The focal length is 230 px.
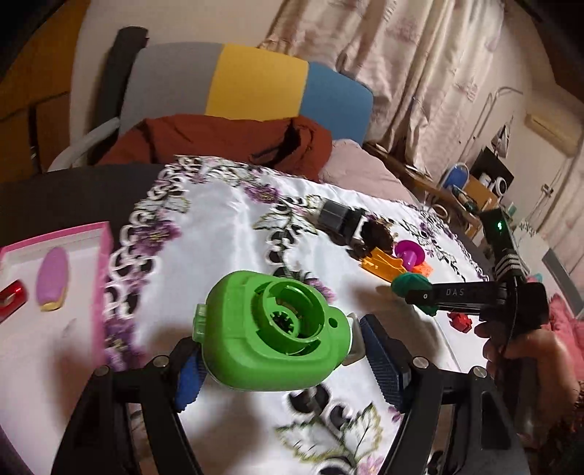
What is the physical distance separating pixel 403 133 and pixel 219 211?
131.5 cm

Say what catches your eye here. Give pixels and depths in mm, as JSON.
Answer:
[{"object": "pink tray", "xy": [98, 270], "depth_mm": 149}, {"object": "rust-coloured jacket", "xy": [226, 138], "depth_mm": 600}]

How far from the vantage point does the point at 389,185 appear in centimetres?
67.0

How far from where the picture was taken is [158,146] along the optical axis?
499 millimetres

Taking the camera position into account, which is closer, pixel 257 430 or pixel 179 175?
pixel 257 430

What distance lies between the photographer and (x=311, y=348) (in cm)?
8.2

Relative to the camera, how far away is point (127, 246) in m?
0.200

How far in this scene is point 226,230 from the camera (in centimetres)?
26.7

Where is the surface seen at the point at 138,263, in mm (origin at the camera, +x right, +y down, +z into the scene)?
(-155, 8, 191)

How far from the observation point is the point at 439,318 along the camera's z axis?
0.274 metres

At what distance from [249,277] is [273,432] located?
4.78 inches

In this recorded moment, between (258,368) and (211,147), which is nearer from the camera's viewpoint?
(258,368)

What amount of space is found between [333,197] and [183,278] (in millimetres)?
341

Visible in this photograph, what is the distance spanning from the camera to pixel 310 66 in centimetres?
71.3

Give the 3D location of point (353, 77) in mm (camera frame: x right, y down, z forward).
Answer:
(316, -882, 817)

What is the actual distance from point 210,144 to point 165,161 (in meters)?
0.136

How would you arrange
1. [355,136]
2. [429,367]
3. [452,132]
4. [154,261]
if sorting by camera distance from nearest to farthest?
1. [429,367]
2. [154,261]
3. [355,136]
4. [452,132]

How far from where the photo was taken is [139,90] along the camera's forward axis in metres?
0.546
